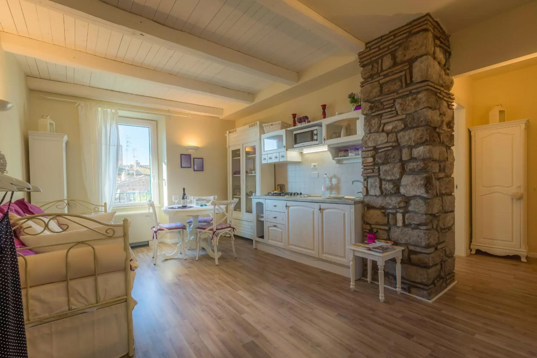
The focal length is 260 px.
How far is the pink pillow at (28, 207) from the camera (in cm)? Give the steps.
Endpoints: (16, 200), (39, 214)
Real span ≈ 24.1 cm
Span in pixels = sqrt((39 - 16)^2 + (214 - 200)^2) = 27 px
Depth = focal length * real span / span in pixels = 260 * 24.1 / 27 = 232.1 cm
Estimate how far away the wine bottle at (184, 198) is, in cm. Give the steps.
Endpoints: (184, 187), (184, 206)
Real span ≈ 30.2 cm
Span in pixels = 206 - 187 = 19 px
Depth = focal length * real span / span in pixels = 260 * 30.2 / 19 = 413.3 cm
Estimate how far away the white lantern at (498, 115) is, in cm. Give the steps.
Endpoints: (497, 104), (497, 123)
Real span ≈ 27.2 cm
Span in pixels = 123 - 104 = 19 px
Depth = focal length * real span / span in pixels = 260 * 27.2 / 19 = 372.2 cm
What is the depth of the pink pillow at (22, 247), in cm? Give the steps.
Endpoints: (14, 237), (34, 254)
Real span ≈ 15.8 cm
Span in pixels = sqrt((34 - 14)^2 + (254 - 237)^2) = 26 px
Depth = focal length * real span / span in pixels = 260 * 15.8 / 26 = 158.0 cm
